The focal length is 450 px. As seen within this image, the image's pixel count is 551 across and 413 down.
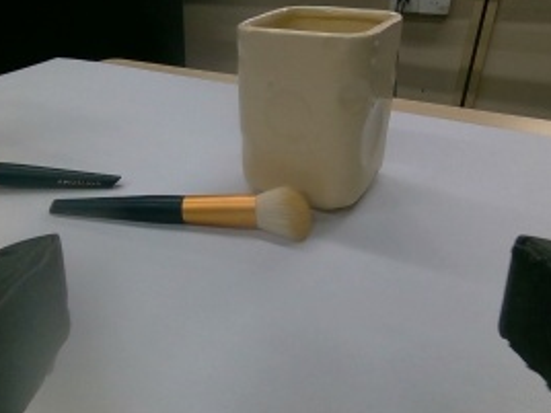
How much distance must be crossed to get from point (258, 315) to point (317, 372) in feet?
0.136

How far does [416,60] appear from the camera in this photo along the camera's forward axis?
144.6 cm

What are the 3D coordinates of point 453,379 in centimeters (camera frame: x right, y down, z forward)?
(7.2, 7.0, 18.4)

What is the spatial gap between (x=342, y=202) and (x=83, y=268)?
0.158m

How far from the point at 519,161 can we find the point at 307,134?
0.617 feet

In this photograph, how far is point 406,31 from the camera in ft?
4.643

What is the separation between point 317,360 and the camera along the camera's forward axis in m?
0.192

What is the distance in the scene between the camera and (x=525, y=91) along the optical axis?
136.3cm

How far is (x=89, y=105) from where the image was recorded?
469 mm

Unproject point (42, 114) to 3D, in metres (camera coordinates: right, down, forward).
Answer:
(-0.245, -0.097, 0.452)

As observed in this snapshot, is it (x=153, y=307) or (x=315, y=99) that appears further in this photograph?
(x=315, y=99)

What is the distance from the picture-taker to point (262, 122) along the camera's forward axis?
27.1 centimetres

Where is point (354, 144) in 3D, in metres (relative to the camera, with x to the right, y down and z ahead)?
(0.045, -0.035, 0.261)

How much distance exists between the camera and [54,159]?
1.187ft

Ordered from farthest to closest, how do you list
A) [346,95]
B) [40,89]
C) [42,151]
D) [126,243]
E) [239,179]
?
[40,89]
[42,151]
[239,179]
[126,243]
[346,95]

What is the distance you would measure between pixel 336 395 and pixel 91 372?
103 mm

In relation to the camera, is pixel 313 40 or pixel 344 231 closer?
pixel 313 40

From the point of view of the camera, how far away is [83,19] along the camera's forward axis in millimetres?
1156

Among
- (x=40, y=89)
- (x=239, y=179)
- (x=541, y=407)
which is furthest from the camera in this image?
(x=40, y=89)

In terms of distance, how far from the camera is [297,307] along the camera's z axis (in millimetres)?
218

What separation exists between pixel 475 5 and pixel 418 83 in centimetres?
26.1

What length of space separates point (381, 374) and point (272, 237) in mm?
107
